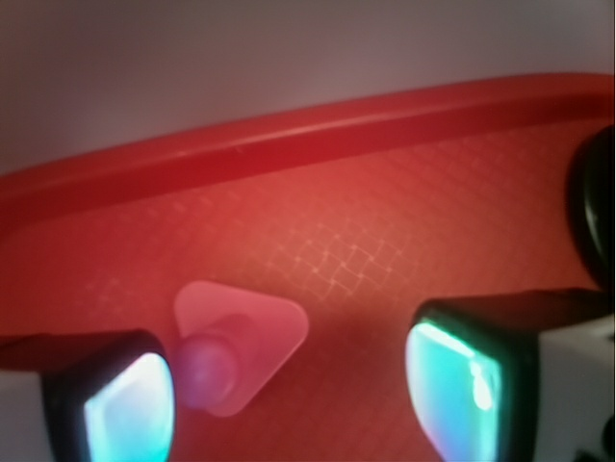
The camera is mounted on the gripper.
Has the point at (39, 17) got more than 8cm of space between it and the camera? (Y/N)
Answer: Y
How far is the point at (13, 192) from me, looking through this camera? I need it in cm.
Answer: 11.7cm
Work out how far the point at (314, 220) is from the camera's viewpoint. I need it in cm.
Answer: 12.9cm
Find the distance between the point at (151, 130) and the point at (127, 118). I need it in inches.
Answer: 0.5in
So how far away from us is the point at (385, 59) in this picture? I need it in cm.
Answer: 13.7cm
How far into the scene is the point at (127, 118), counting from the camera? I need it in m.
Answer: 0.131m
